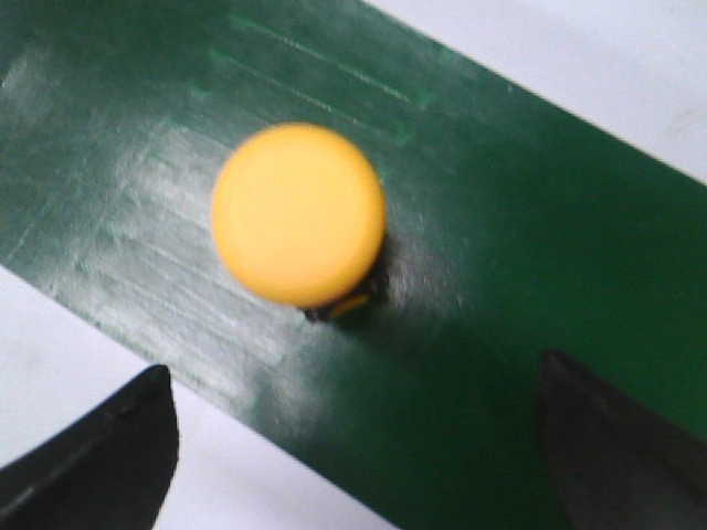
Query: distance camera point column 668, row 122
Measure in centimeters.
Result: 25.9
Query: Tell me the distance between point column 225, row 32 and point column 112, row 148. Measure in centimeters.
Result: 5.9
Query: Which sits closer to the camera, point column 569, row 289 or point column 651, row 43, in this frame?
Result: point column 569, row 289
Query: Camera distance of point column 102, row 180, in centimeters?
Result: 19.6
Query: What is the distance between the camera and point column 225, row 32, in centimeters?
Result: 20.0
